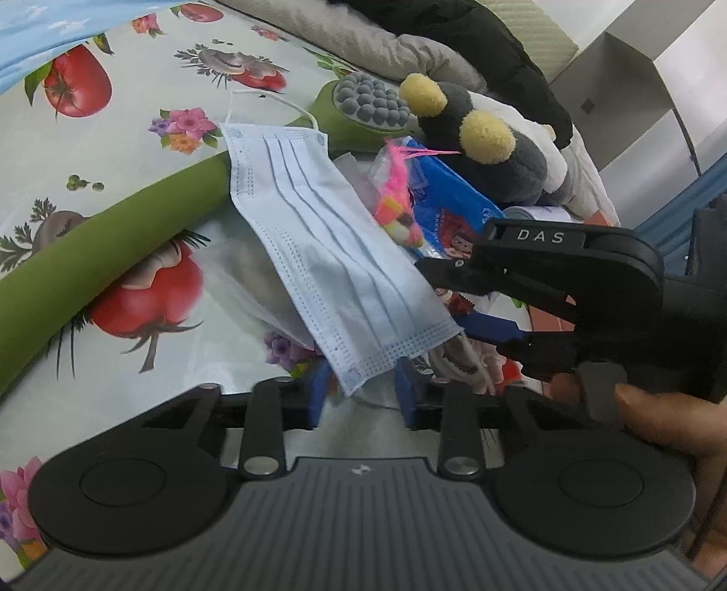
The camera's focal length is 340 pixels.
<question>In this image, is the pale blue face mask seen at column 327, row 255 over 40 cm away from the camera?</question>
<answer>no</answer>
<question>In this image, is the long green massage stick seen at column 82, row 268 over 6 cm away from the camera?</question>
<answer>yes</answer>
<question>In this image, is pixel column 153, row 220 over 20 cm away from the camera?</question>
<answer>no</answer>
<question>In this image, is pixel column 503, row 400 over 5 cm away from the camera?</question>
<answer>yes</answer>
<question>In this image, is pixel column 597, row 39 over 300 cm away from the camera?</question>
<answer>no</answer>
